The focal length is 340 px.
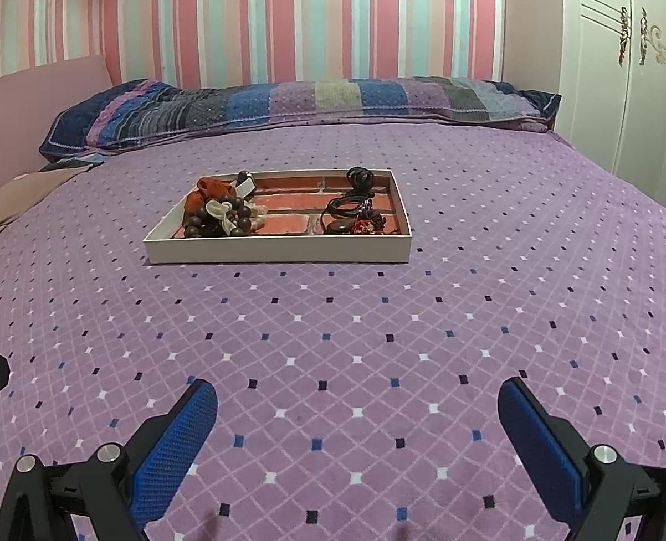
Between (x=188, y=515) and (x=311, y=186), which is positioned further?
(x=311, y=186)

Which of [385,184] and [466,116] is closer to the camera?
[385,184]

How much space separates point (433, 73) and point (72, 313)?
1.86 meters

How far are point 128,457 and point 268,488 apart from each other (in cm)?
14.1

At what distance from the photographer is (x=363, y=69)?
1.57m

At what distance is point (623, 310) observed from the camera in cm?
27.6

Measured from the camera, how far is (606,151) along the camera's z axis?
111.5 cm

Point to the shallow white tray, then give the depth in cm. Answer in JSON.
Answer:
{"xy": [276, 252], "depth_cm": 38.6}

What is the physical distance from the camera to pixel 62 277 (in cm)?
38.9

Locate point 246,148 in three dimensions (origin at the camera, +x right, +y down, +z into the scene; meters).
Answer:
(-0.247, -0.346, 0.905)

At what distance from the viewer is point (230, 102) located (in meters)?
1.13

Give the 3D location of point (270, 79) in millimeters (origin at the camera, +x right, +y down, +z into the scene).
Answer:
(-346, -1019, 1606)

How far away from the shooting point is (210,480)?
0.583ft

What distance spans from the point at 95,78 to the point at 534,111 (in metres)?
2.23

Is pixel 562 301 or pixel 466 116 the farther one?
pixel 466 116

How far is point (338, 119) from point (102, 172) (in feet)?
2.68

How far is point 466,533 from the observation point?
141 mm

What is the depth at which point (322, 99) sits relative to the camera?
1.11 metres
